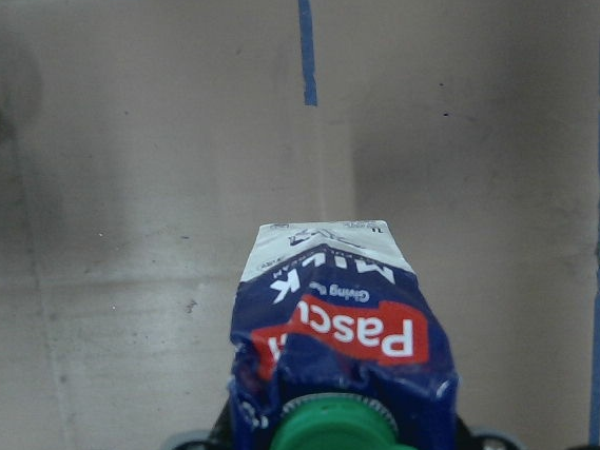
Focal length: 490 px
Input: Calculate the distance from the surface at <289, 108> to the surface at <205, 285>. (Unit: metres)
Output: Approx. 0.168 m
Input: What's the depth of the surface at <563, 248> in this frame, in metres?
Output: Approx. 0.416 m
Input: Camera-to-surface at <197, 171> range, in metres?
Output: Approx. 0.410 m
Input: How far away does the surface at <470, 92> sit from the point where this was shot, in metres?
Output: Approx. 0.396 m
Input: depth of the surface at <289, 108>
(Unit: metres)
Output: Approx. 0.400 m
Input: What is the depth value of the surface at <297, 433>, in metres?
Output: Approx. 0.111 m
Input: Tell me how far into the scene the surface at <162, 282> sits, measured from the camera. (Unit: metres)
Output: Approx. 0.427 m
